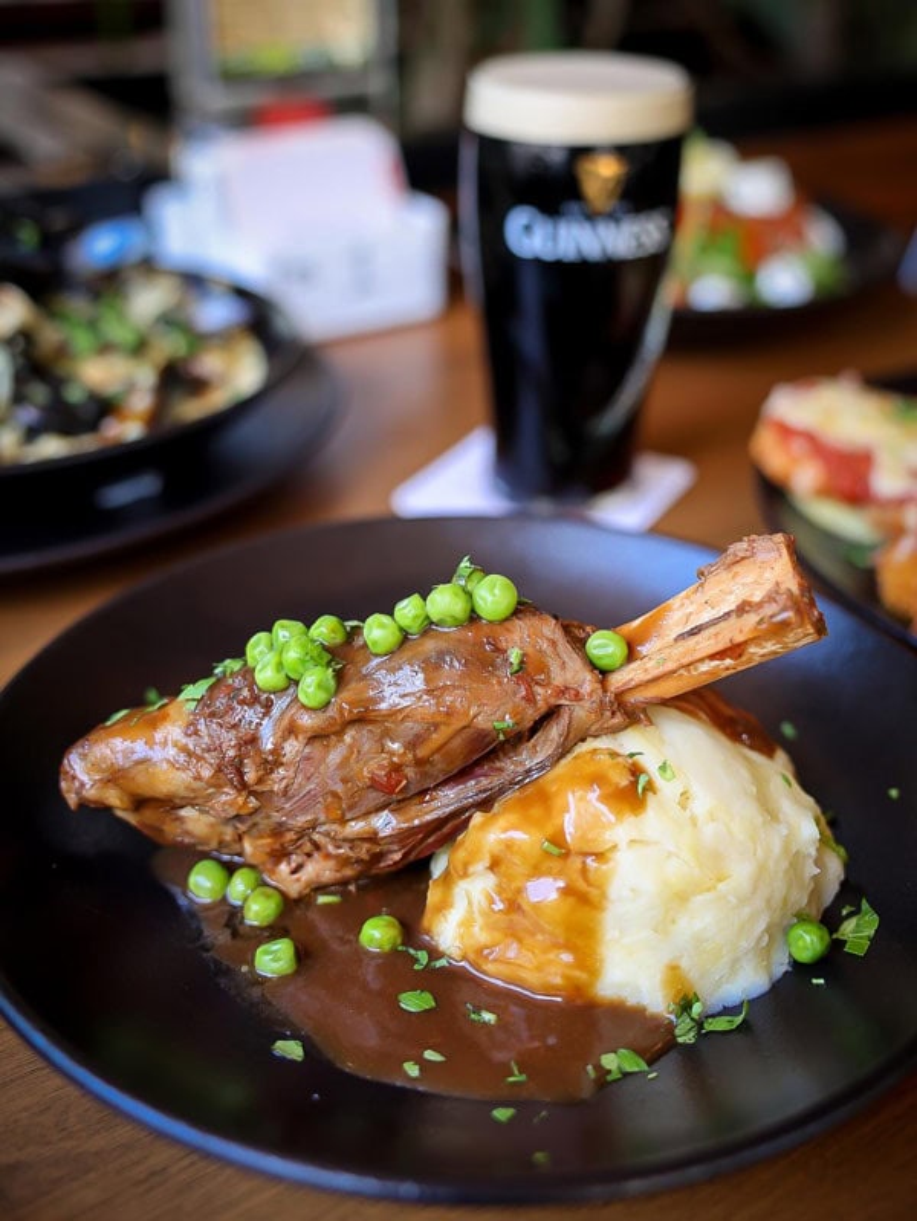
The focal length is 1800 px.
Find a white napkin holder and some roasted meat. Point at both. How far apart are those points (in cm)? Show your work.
White napkin holder: pixel (309, 222), depth ≈ 81.4 cm
Roasted meat: pixel (422, 725), depth ≈ 48.1 cm
Gap across the image ≈ 21.4 cm
Depth gap = 81.4 − 48.1 = 33.3 cm
Distance = √(gap across the image² + depth gap²) = √(21.4² + 33.3²) = 39.6 cm
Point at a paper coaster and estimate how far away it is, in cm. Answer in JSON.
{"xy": [483, 498], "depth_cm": 69.0}
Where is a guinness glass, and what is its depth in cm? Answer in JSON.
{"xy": [569, 252], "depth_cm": 62.7}
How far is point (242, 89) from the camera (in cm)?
99.7
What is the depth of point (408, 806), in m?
0.491
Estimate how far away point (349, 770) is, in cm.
48.5
